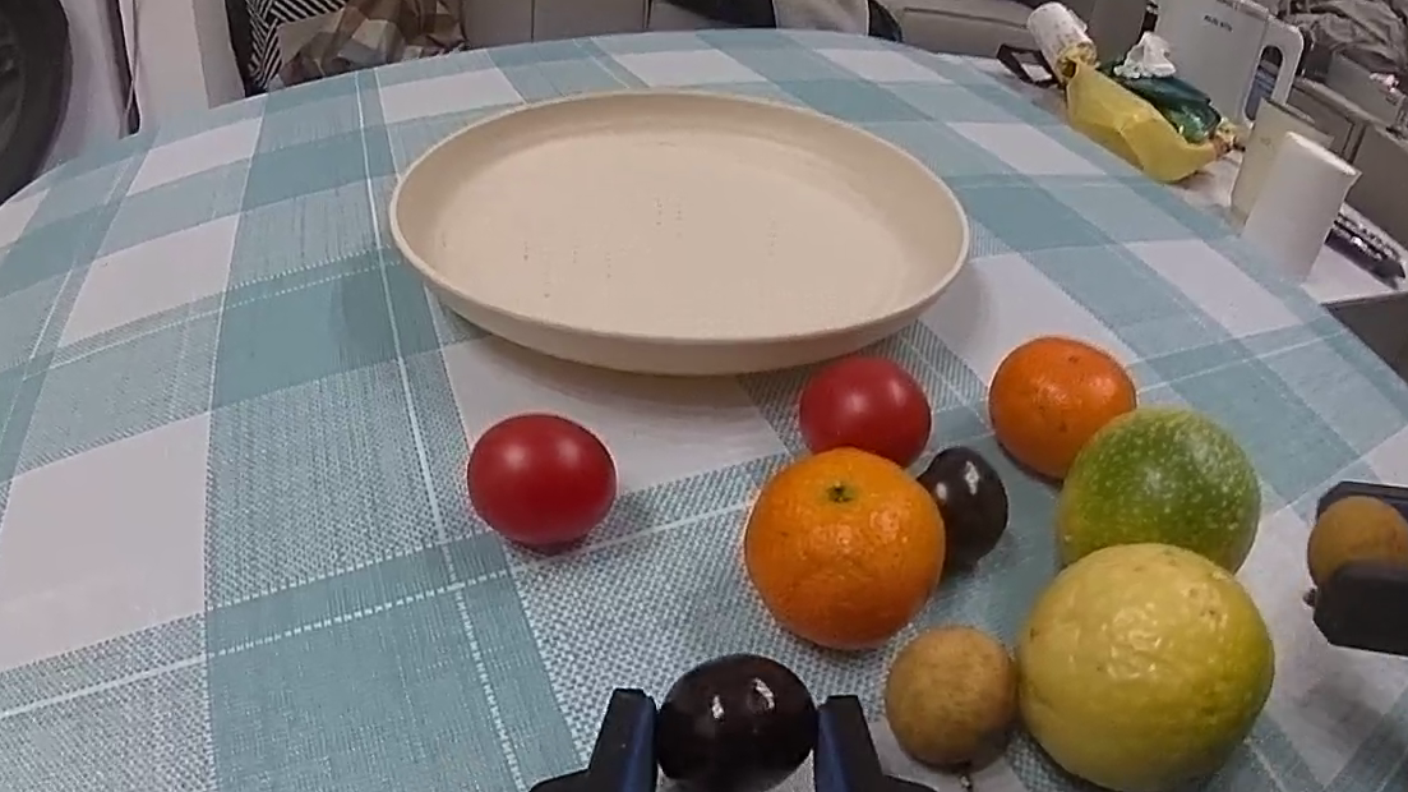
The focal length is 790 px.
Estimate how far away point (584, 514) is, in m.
0.160
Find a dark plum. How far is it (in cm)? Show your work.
Pixel: (738, 744)
Endpoints: (701, 664), (765, 791)
Span in pixels = √((765 - 701)² + (791 - 664)²) = 142 px
Actual span ≈ 2.2 cm
Distance = focal length · actual span / span in pixels = 790 · 2.2 / 142 = 12.2 cm
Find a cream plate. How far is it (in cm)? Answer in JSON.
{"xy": [679, 235], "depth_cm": 26.9}
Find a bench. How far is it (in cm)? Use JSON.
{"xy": [116, 606], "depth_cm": 14.5}
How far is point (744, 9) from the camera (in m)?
1.038
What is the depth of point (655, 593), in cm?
16.8
